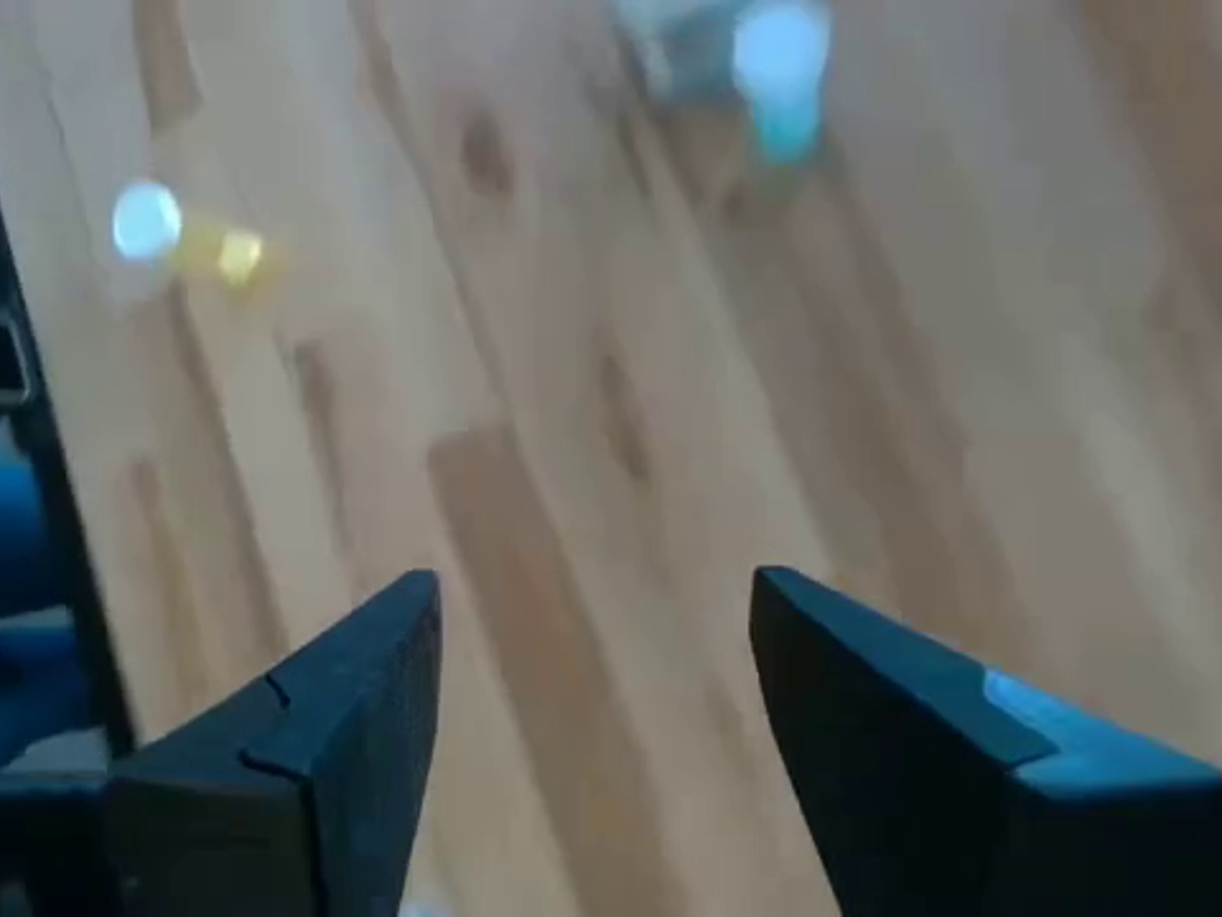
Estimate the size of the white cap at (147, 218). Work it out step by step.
Physical span ≈ 2.9 cm
Opposite edges: (147, 182), (147, 258)
Span in the image = 258 - 182 = 76 px
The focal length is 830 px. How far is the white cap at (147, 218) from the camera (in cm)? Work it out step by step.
Distance from the camera = focal length × physical span / span in the image = 830 × 2.9 / 76 = 31.7 cm
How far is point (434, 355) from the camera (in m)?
0.336
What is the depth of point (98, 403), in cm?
39.5
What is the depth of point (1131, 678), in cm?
25.6
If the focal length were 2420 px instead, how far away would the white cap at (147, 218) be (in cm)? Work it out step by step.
Distance from the camera = focal length × physical span / span in the image = 2420 × 2.9 / 76 = 92.3 cm
